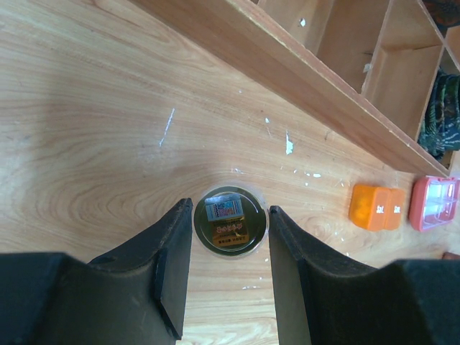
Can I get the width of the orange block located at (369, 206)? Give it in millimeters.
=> My estimate is 33 millimeters.
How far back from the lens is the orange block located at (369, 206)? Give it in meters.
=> Estimated at 0.247 meters.
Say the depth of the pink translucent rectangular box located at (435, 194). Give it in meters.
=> 0.360 meters, roughly.
